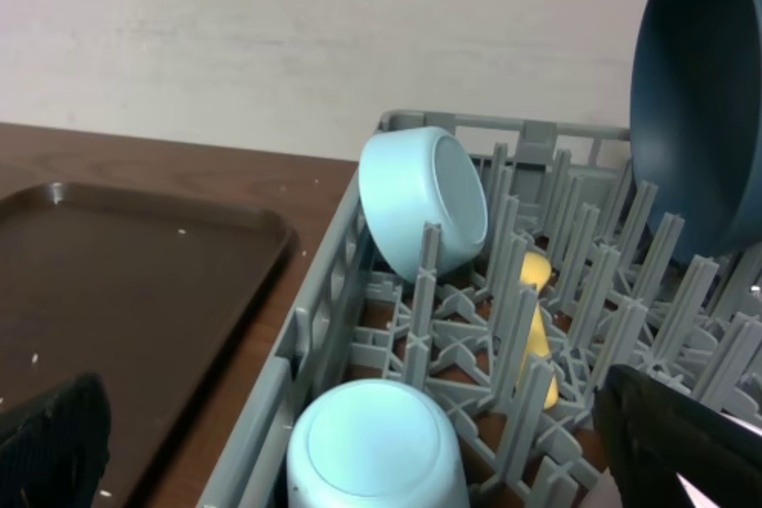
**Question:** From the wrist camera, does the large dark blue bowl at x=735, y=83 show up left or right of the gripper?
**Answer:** Right

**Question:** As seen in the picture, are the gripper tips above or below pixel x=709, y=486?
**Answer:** Above

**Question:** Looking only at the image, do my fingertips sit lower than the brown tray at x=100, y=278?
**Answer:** Yes

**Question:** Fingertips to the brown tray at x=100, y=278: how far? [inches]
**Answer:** Roughly 14.3 in

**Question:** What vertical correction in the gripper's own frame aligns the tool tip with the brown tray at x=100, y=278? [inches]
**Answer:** 5.2 in down

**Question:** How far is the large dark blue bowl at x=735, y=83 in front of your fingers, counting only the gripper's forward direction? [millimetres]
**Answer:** Roughly 270 mm

